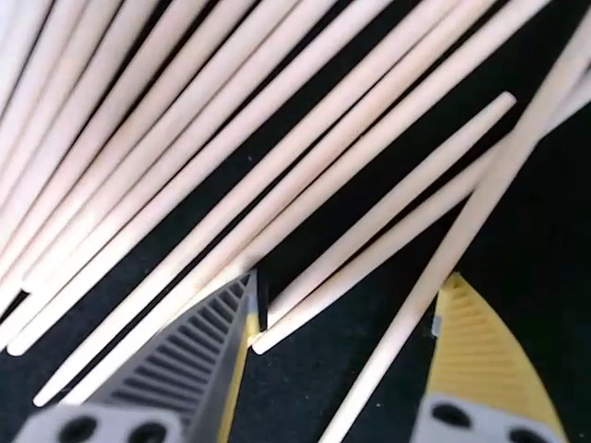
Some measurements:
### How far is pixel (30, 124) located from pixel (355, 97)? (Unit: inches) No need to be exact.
3 in

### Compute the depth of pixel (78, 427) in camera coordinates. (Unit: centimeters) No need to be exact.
7 cm

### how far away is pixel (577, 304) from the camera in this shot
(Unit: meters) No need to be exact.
0.11 m

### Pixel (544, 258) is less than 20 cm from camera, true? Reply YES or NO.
YES

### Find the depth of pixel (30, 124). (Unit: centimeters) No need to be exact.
11 cm

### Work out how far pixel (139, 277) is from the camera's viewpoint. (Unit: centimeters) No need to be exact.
12 cm

